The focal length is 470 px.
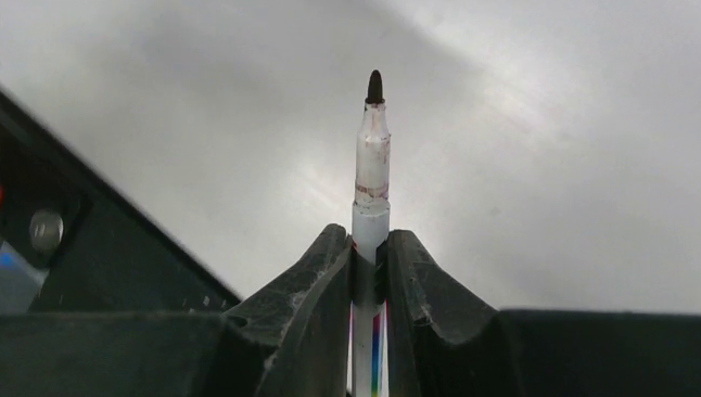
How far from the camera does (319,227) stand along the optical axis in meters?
0.301

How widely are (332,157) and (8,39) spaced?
0.282 metres

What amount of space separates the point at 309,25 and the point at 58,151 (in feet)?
0.713

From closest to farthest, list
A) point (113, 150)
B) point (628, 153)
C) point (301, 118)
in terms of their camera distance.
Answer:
point (628, 153) → point (301, 118) → point (113, 150)

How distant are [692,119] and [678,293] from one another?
0.093 meters

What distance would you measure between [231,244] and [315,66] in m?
0.131

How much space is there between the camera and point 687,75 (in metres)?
0.234

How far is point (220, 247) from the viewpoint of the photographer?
32.4 centimetres

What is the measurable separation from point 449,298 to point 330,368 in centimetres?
2.5

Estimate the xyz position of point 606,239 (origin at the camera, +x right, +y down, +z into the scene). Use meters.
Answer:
(0.141, 0.023, 0.251)

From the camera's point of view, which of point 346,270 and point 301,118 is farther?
point 301,118

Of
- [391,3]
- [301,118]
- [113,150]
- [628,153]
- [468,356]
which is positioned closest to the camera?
[468,356]

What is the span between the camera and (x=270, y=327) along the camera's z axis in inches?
2.90

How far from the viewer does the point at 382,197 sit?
0.420ft

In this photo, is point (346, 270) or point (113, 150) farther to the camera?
point (113, 150)

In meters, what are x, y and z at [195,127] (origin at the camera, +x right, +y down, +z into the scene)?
(-0.105, -0.049, 0.325)

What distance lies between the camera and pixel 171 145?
33.2cm

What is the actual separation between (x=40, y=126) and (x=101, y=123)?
0.190 feet

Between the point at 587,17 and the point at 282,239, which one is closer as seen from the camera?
the point at 587,17

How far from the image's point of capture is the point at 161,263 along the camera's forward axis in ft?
1.102

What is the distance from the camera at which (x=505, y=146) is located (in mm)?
265

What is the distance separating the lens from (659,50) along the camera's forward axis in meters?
0.238

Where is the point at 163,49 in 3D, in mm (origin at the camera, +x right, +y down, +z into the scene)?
(-130, -104, 329)
